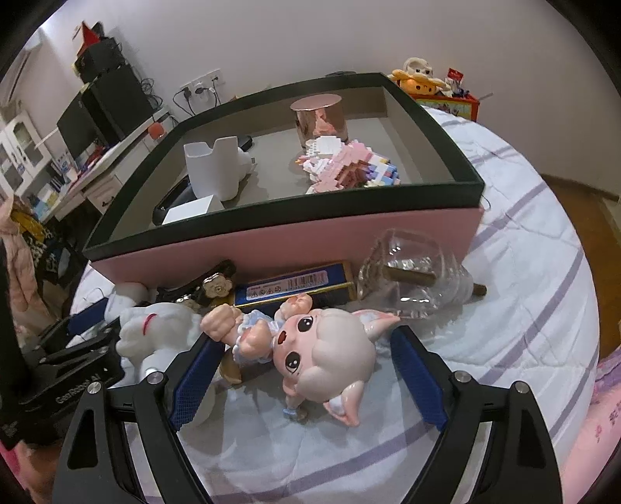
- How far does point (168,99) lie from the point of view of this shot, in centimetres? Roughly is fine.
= 88
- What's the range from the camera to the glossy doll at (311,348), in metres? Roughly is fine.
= 0.08
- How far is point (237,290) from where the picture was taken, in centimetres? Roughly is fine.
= 13
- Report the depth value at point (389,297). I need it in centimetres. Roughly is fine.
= 11
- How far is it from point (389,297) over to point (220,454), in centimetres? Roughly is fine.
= 12
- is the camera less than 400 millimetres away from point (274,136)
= Yes
